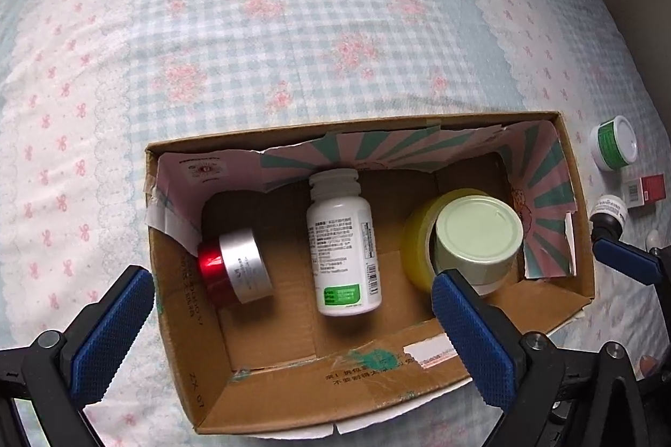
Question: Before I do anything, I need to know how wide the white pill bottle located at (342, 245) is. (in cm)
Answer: 4.6 cm.

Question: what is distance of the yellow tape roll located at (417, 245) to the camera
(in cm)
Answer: 23.5 cm.

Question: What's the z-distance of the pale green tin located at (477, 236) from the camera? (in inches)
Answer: 8.1 in.

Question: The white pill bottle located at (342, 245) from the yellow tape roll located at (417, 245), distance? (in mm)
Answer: 63 mm.

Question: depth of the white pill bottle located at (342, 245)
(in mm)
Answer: 221 mm.

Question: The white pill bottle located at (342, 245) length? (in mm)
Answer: 105 mm.

